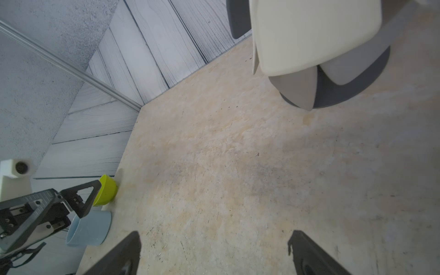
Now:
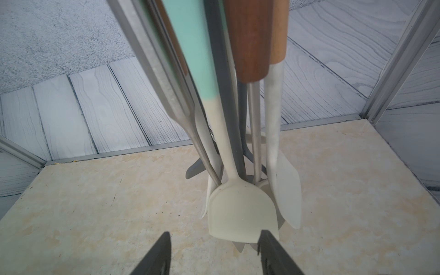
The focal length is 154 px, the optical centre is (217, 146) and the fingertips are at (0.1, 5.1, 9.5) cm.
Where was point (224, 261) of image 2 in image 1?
[290, 132]
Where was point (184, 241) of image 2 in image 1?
[244, 125]
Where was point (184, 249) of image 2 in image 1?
[243, 132]
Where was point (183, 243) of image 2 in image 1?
[242, 127]
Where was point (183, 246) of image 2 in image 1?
[243, 129]
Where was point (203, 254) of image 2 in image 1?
[265, 131]
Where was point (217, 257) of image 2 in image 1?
[281, 130]
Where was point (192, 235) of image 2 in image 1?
[251, 118]
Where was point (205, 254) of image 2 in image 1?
[266, 130]
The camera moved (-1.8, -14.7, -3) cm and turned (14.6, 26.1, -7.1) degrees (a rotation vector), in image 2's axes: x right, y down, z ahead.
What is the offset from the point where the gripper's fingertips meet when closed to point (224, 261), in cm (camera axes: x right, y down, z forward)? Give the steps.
In image 1: (290, 132)
Lens distortion: small, but non-square pixels can throw off triangulation
Depth by eye ≈ 28.3 cm
Right of the camera ≈ 1.2 cm
Down from the camera ≈ 19.7 cm
From the fingertips = (right, down, depth) − fingertips = (1.2, 19.7, 28.3) − (0.1, 5.1, 9.5) = (1.1, 14.6, 18.8) cm
Between the fingers? no
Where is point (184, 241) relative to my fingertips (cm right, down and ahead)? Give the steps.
In image 1: (244, 125)
Lens distortion: small, but non-square pixels can throw off triangulation
Depth by eye ≈ 31.9 cm
Right of the camera ≈ -6.8 cm
Down from the camera ≈ 18.4 cm
From the fingertips = (right, down, depth) − fingertips = (-6.8, 18.4, 31.9) − (0.1, 5.1, 9.5) = (-6.9, 13.3, 22.4) cm
Between the fingers? no
